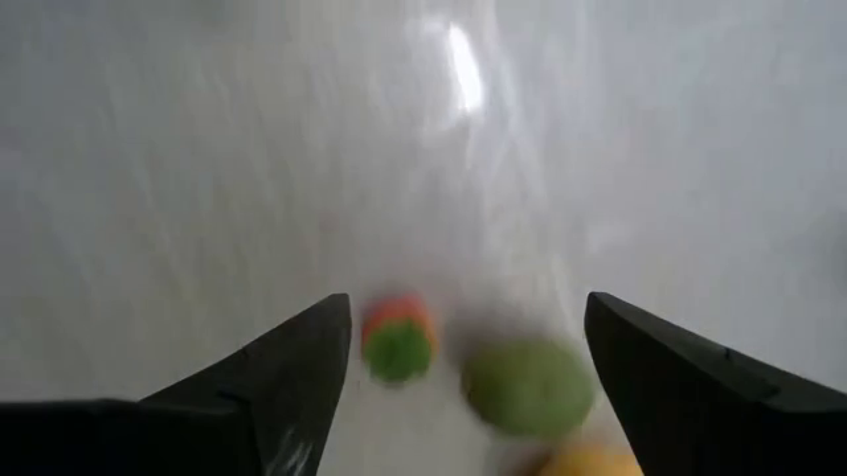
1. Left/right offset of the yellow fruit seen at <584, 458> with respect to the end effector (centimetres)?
Right by 7.2 centimetres.
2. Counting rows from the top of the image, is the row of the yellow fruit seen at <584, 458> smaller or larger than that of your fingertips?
Larger.
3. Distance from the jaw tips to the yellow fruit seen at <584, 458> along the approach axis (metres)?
About 0.076 metres.
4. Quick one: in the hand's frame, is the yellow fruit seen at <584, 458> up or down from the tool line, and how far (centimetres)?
Down by 13.2 centimetres.
